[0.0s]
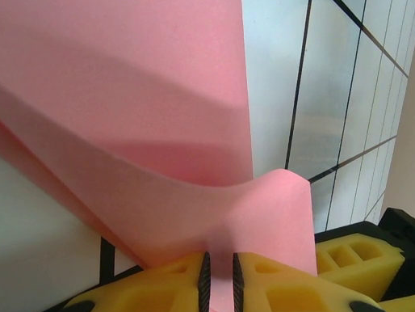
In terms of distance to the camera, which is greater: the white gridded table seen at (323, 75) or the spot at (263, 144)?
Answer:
the white gridded table seen at (323, 75)
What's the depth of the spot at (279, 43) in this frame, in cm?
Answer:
approximately 12 centimeters
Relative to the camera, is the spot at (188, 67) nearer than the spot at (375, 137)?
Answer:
yep
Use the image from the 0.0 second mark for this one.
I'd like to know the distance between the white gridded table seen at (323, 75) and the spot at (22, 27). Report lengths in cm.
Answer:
approximately 15 centimeters
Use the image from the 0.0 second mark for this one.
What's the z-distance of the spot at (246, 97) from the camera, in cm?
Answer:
approximately 10 centimeters
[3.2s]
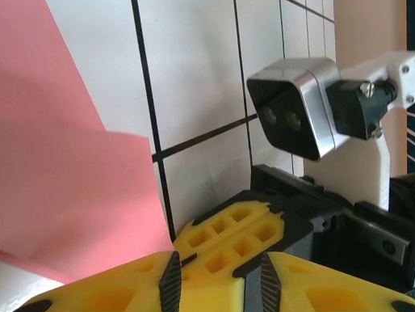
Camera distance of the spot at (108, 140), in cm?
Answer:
approximately 12 centimeters
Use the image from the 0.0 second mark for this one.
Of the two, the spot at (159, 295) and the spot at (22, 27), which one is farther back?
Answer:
the spot at (159, 295)
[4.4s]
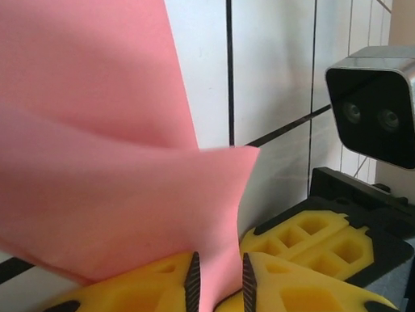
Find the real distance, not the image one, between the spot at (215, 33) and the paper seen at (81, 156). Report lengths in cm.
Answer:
approximately 6 centimeters
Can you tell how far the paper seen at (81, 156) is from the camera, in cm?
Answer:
approximately 7 centimeters
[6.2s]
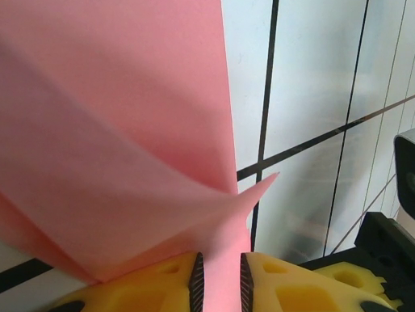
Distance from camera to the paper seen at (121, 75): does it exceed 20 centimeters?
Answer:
nope
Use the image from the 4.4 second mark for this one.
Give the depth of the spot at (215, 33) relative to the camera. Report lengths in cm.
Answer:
approximately 10 centimeters
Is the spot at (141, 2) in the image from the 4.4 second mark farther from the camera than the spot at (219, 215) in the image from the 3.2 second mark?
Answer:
nope
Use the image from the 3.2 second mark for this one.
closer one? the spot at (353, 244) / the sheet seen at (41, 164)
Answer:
the sheet seen at (41, 164)
